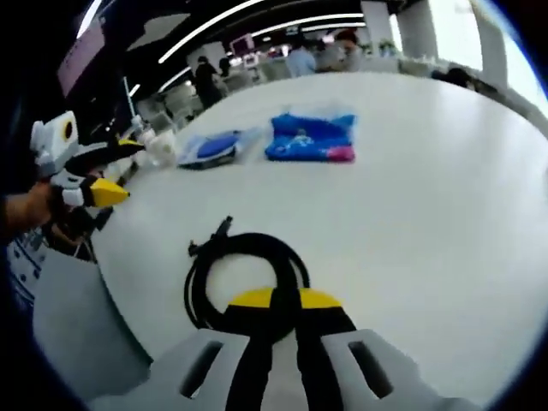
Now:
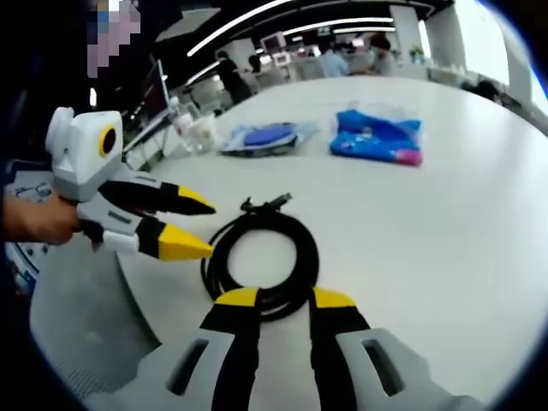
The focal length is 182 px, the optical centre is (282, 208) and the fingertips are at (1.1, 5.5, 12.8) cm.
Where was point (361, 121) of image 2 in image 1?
[295, 123]
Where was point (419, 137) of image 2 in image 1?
[352, 132]
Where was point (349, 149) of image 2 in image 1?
[283, 152]
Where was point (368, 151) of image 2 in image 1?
[301, 152]
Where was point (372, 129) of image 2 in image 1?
[306, 130]
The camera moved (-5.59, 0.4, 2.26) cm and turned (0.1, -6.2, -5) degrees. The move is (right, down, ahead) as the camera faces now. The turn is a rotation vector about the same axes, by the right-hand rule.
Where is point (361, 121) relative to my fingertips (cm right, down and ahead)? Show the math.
Match in image 1: (295, 123)
Lens distortion: too large to triangulate
Depth by eye ≈ 22.4 cm
Right of the camera ≈ 11.5 cm
Down from the camera ≈ -12.7 cm
From the fingertips = (right, down, depth) - fingertips = (11.5, -12.7, 22.4) - (1.1, 5.5, 12.8) = (10.4, -18.2, 9.6) cm
Would closing now pinch that exact spot? no
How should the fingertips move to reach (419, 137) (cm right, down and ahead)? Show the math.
Match in image 1: (352, 132)
Lens distortion: too large to triangulate
Depth by eye ≈ 17.8 cm
Right of the camera ≈ 18.4 cm
Down from the camera ≈ -9.5 cm
From the fingertips = (right, down, depth) - fingertips = (18.4, -9.5, 17.8) - (1.1, 5.5, 12.8) = (17.3, -15.0, 5.0) cm
Would closing now pinch that exact spot? no
